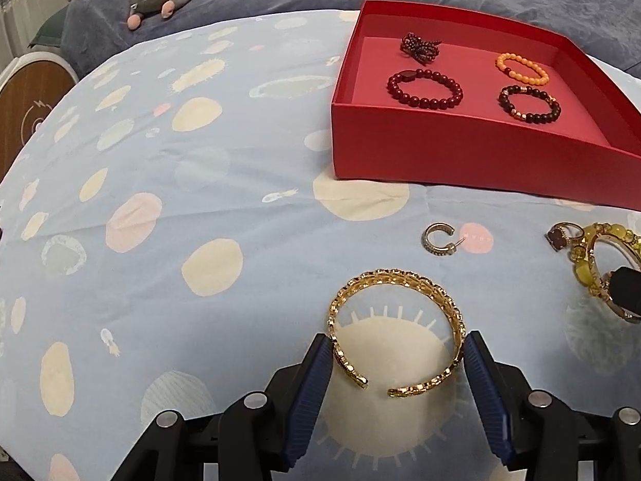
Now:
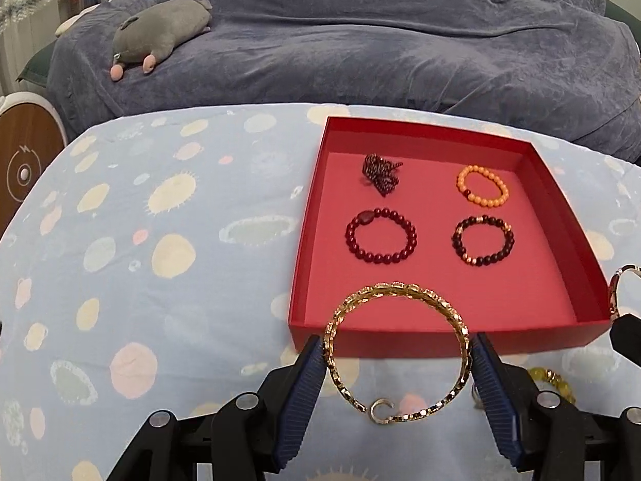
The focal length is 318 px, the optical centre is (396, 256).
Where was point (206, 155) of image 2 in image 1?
[235, 46]
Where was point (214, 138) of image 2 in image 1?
[243, 36]
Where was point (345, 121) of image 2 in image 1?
[382, 5]
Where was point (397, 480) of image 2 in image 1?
[462, 328]
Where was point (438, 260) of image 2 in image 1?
[486, 112]
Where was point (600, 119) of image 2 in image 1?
[626, 61]
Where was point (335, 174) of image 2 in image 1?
[372, 49]
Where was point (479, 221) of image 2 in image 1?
[523, 91]
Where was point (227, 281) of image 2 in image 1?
[255, 124]
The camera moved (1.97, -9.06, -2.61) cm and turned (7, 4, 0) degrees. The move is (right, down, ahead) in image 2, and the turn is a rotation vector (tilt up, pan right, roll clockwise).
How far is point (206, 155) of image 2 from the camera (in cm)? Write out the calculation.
In image 1: (235, 46)
Lens distortion: too large to triangulate
Depth ≈ 32.2 cm
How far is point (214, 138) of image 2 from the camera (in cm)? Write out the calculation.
In image 1: (243, 36)
Lens distortion: too large to triangulate
Depth ≈ 34.4 cm
